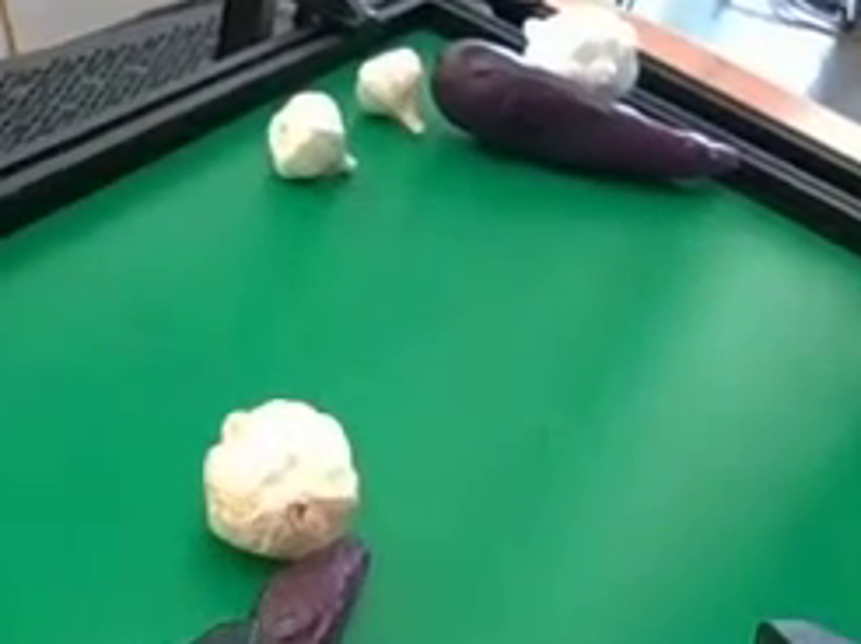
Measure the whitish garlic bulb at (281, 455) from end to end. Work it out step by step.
True span: about 4.6 cm
Endpoints: (281, 400), (281, 558)
Apparent span = 558 - 400 = 158 px
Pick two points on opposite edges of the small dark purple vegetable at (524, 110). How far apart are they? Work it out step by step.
True span: about 14.1 cm
Endpoints: (436, 72), (687, 180)
Apparent span = sqrt((687 - 436)^2 + (180 - 72)^2) = 273 px
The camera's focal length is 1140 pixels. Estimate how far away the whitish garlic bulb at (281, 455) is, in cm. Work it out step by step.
Depth = focal length * true span / apparent span = 1140 * 4.6 / 158 = 33.2 cm
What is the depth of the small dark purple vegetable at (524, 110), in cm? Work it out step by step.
Depth = focal length * true span / apparent span = 1140 * 14.1 / 273 = 58.9 cm
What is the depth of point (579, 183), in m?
0.564
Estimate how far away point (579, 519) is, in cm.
39.2
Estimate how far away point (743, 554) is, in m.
0.403
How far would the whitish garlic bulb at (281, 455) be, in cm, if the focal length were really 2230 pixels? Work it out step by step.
Depth = focal length * true span / apparent span = 2230 * 4.6 / 158 = 64.9 cm
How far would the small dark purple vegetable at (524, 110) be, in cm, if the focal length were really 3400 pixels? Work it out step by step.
Depth = focal length * true span / apparent span = 3400 * 14.1 / 273 = 175.6 cm
